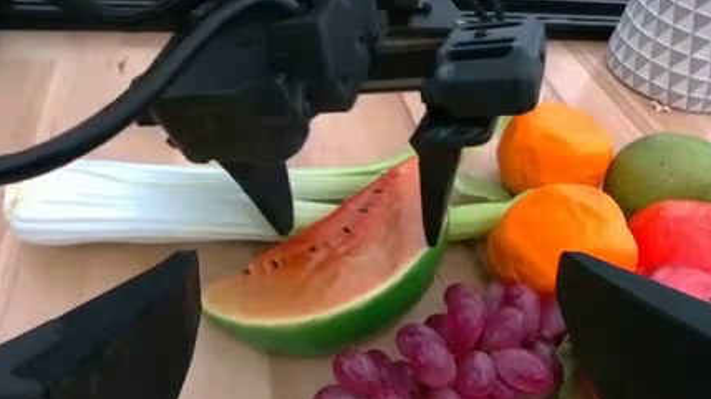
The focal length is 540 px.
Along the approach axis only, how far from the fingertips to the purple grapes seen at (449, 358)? about 89 millimetres
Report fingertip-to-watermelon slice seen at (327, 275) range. about 158 millimetres
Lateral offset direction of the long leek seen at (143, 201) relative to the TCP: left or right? left
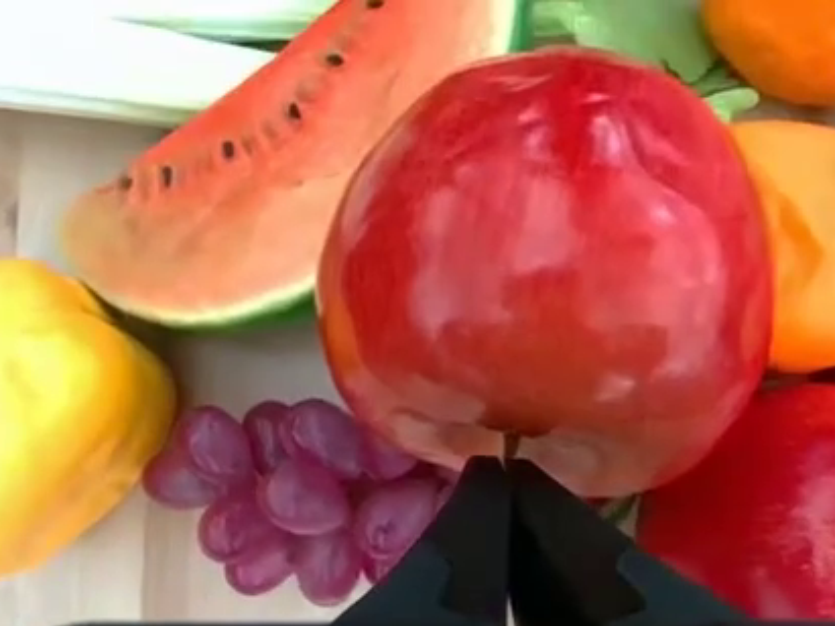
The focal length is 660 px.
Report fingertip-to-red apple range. about 39 millimetres
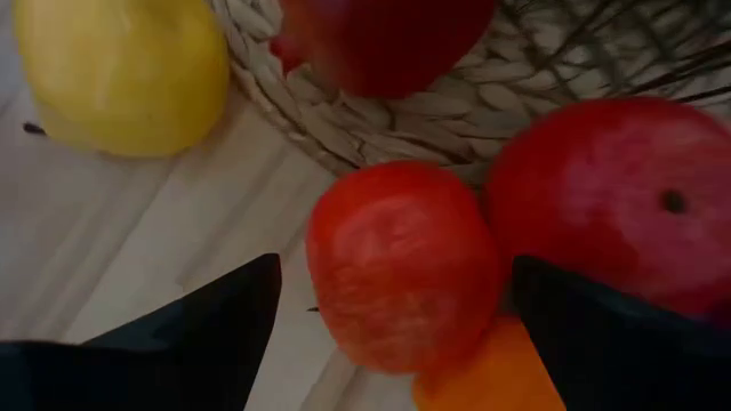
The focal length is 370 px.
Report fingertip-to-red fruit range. about 3 millimetres
